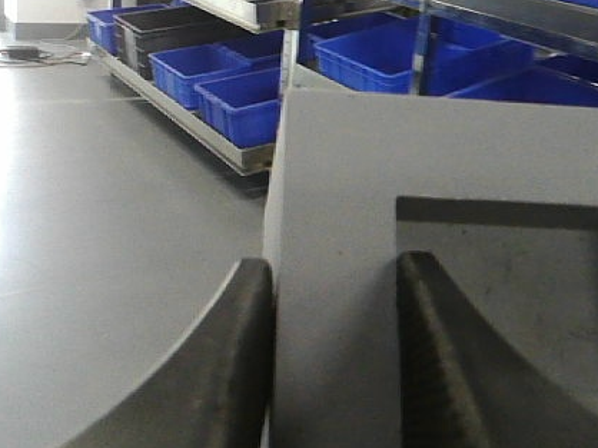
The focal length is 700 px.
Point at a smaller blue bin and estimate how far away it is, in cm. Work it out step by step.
Position in the image: (176, 73)
Opposite edges: (155, 84), (248, 67)
Apparent size = sqrt((248 - 155)**2 + (84 - 67)**2) = 95 px
True size ~ 43.9 cm
Depth = focal length * true size / apparent size = 700 * 43.9 / 95 = 323.5 cm
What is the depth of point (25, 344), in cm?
176.8
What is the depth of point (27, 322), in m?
1.852
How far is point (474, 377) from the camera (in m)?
0.080
